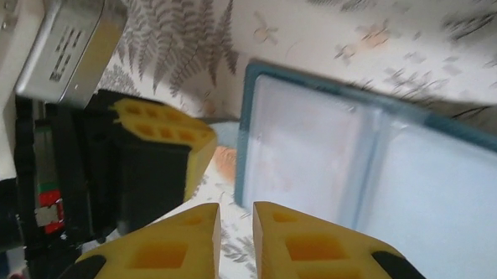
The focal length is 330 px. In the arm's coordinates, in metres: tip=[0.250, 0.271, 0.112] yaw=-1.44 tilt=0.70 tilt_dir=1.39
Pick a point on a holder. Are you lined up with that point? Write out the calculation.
Holder: pixel (339, 159)
Spot straight below the gripper: (348, 128)
Gap right in the picture ~ -0.003 m
Gap up in the picture ~ -0.018 m
Picture right, in the arm's axes = (cos(yaw), sin(yaw)) = (cos(-1.44), sin(-1.44)) = (0.130, -0.991)
Picture up, in the arm's axes = (-sin(yaw), cos(yaw)) = (0.991, 0.130)
Move = gap right * picture right + gap up * picture up = -0.003 * (0.130, -0.991) + (-0.018) * (0.991, 0.130) = (-0.018, 0.001) m
New position = tip + move = (0.250, 0.271) + (-0.018, 0.001) = (0.232, 0.272) m
Distance to move = sqrt((-0.018)**2 + 0.001**2) = 0.018 m
Lined up (within 0.02 m)? 0.018 < 0.02, so yes
